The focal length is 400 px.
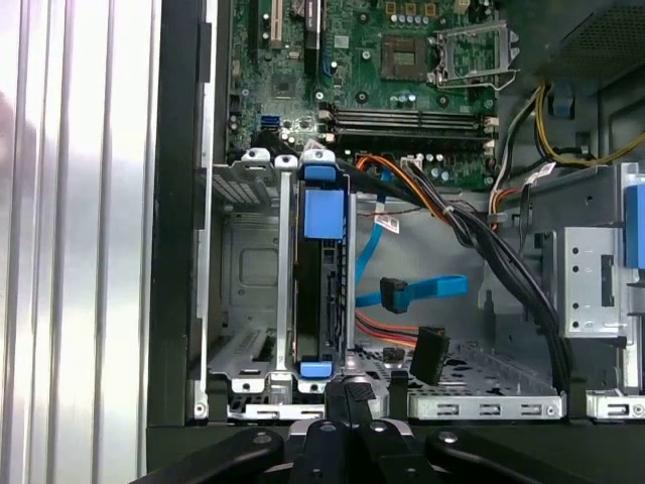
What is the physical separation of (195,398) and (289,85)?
27.7 cm

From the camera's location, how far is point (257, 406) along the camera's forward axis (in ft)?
0.659

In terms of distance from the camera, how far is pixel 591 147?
0.381m

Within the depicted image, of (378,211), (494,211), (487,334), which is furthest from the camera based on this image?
(487,334)

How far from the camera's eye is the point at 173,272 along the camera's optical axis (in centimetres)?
19.5

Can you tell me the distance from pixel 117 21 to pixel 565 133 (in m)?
0.443

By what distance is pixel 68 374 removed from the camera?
35.9 cm

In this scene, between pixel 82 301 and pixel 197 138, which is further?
pixel 82 301

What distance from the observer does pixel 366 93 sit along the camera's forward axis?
1.190 ft

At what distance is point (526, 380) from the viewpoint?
0.826 feet

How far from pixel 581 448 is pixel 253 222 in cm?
28.7

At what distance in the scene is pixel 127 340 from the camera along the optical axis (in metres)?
0.362

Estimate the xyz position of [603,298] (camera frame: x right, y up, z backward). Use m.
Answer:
(0.156, -0.028, -0.218)

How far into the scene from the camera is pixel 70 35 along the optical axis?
1.227 ft

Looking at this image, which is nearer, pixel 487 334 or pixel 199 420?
pixel 199 420

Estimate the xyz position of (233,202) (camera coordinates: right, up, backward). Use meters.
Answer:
(-0.076, 0.040, -0.348)

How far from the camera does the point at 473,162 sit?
14.45 inches

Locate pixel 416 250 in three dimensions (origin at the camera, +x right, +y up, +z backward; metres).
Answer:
(0.091, -0.002, -0.380)

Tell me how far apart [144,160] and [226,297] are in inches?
5.87

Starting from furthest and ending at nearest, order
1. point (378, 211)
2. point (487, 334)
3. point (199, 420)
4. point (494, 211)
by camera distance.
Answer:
1. point (487, 334)
2. point (494, 211)
3. point (378, 211)
4. point (199, 420)

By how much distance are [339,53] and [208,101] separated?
20.3 cm

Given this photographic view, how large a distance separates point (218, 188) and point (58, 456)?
0.957ft
